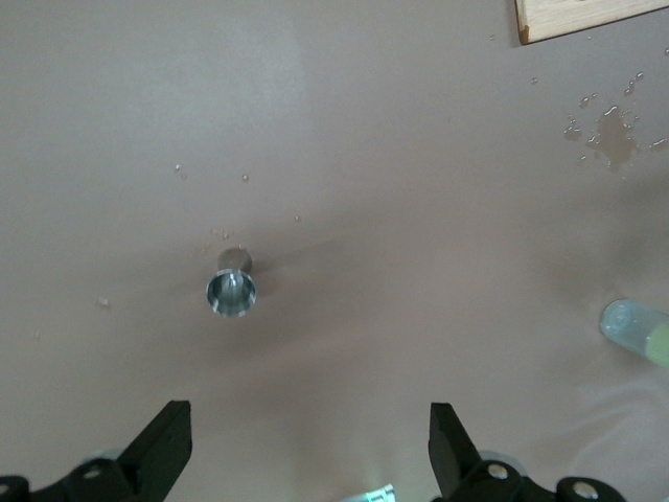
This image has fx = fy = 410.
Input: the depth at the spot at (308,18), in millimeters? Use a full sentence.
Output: The range from the camera to the spot at (308,18) is 456 mm.
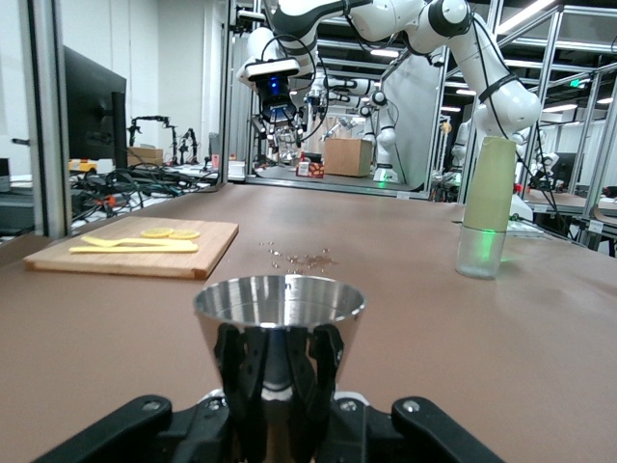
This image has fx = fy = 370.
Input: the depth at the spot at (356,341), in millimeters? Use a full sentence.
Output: The range from the camera to the spot at (356,341) is 381 mm.
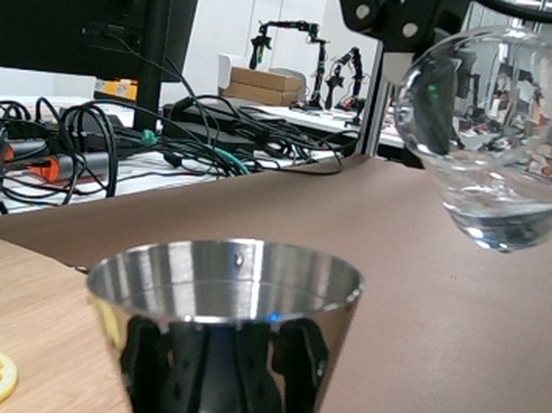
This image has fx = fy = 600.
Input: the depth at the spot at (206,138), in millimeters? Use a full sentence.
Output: The range from the camera to the spot at (206,138) is 1113 mm.
